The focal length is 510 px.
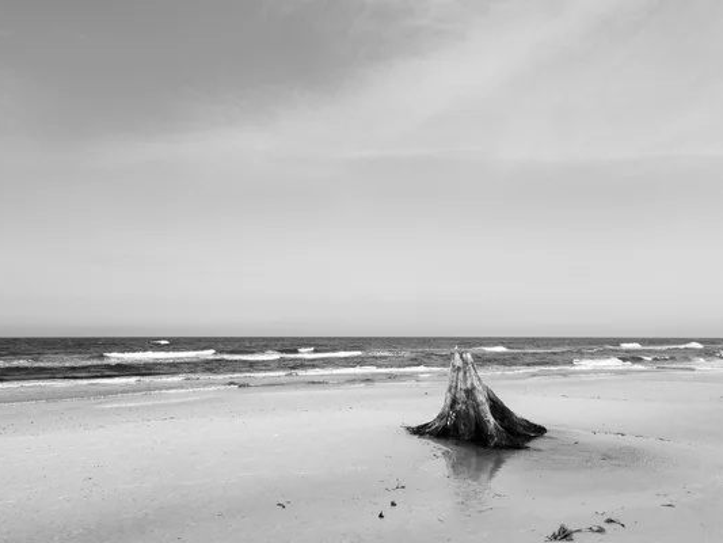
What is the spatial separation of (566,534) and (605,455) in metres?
4.69

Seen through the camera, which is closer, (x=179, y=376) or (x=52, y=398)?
(x=52, y=398)

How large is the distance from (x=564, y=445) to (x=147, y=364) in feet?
120

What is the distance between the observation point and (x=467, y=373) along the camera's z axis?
11281mm

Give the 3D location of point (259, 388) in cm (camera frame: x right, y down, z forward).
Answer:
(-459, 529, 2263)

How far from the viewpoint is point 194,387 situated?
924 inches

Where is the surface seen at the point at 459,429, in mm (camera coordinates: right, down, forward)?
(2101, 3418, 10991)

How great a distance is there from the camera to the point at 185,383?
2534cm

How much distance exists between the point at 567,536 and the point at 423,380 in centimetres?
2140

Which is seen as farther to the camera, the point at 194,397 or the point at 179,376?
the point at 179,376

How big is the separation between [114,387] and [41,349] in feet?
149

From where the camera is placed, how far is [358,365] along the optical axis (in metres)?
40.1

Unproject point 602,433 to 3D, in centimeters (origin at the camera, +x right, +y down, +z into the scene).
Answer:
(567, 382, 1208)

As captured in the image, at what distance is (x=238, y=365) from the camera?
127 ft

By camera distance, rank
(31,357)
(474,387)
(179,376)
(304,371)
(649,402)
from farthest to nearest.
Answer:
(31,357), (304,371), (179,376), (649,402), (474,387)

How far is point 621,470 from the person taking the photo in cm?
880

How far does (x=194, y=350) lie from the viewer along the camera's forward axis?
63114mm

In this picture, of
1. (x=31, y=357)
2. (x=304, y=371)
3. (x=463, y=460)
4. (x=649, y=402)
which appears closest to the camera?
(x=463, y=460)

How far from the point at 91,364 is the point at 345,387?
2566 cm

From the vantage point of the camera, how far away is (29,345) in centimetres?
7293

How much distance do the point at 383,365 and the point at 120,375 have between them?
18.9m

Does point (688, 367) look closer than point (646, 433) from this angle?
No

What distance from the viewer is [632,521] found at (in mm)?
6337
